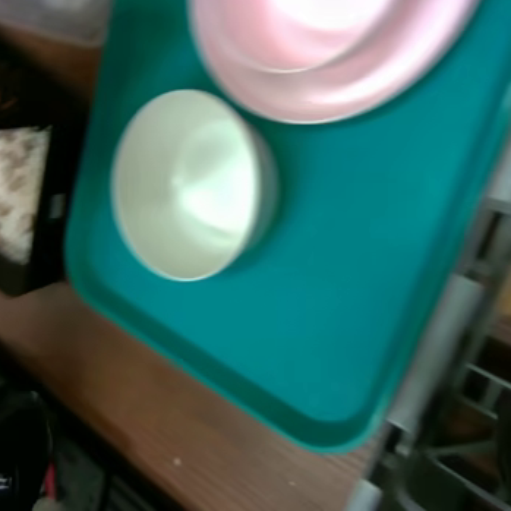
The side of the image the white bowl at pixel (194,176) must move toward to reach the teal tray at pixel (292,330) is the right.
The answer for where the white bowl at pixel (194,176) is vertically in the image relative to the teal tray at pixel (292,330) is up.
